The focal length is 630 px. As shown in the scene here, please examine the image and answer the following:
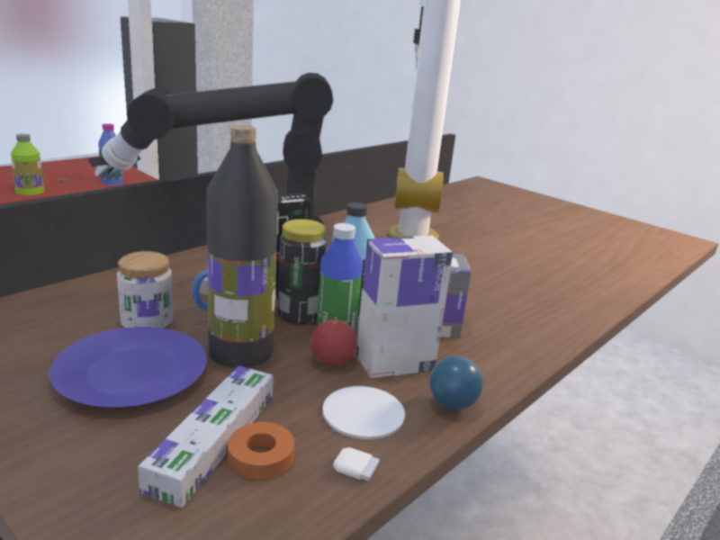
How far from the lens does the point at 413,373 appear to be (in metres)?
0.861

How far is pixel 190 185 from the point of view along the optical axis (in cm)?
127.2

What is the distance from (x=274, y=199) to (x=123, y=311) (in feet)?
0.967

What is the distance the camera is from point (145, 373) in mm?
798

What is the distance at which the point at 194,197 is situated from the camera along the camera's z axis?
1.290 meters

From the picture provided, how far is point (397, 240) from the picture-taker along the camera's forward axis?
0.821 m

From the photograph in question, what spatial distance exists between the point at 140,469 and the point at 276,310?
0.420 m

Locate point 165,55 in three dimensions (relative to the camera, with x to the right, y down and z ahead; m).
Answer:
(-0.659, -0.726, 2.120)

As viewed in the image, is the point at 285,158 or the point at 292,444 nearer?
the point at 292,444

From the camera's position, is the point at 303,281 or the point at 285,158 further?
the point at 285,158

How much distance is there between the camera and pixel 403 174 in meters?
1.222

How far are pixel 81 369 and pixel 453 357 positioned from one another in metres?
0.468

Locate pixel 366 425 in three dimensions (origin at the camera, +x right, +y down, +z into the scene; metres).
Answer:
(0.008, 0.184, 0.741)

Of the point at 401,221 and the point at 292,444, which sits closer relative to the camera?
the point at 292,444

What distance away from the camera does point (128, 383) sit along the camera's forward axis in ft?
2.546

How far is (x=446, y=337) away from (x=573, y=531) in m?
1.204

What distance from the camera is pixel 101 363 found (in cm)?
81.2
